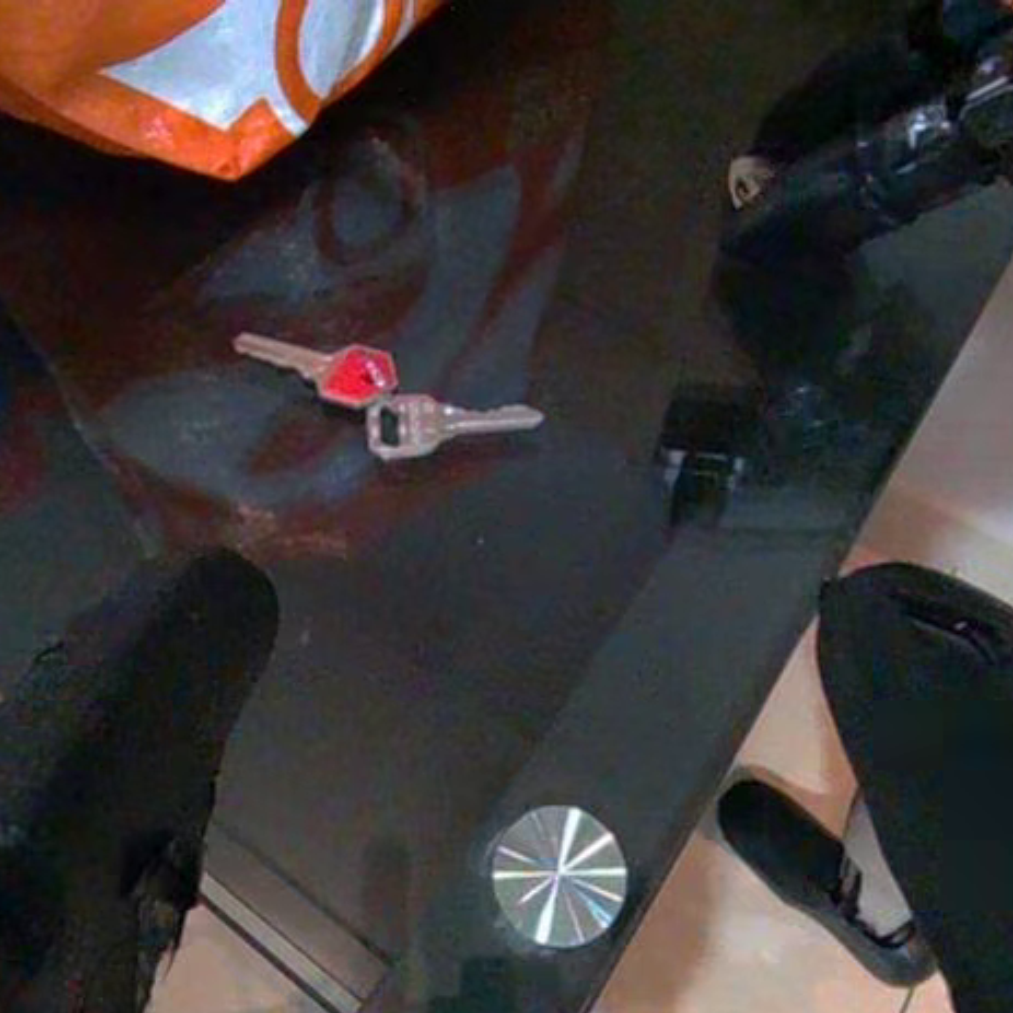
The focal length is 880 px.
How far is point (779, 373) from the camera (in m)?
0.249
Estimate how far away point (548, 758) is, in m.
0.205
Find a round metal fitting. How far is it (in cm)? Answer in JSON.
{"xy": [556, 876], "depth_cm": 19.3}
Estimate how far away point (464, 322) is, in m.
0.257
